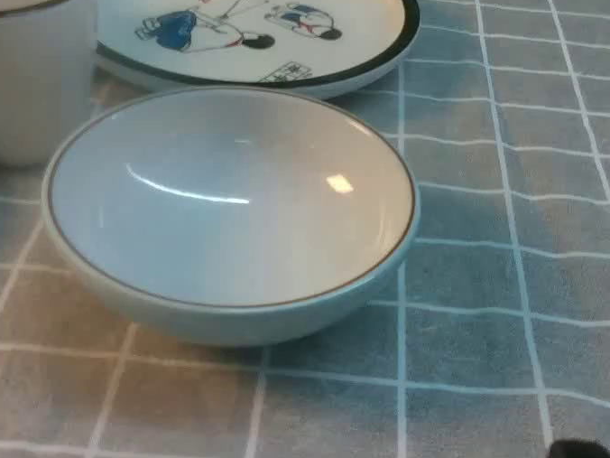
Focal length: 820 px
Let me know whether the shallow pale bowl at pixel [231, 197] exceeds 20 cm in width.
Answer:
no
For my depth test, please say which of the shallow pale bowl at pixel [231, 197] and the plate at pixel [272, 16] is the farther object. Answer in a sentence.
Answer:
Between the shallow pale bowl at pixel [231, 197] and the plate at pixel [272, 16], the one lying at greater depth is the plate.
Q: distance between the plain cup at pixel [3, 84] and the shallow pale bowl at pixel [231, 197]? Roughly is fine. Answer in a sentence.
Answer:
A string stretched from the plain cup at pixel [3, 84] to the shallow pale bowl at pixel [231, 197] would measure 9 cm.
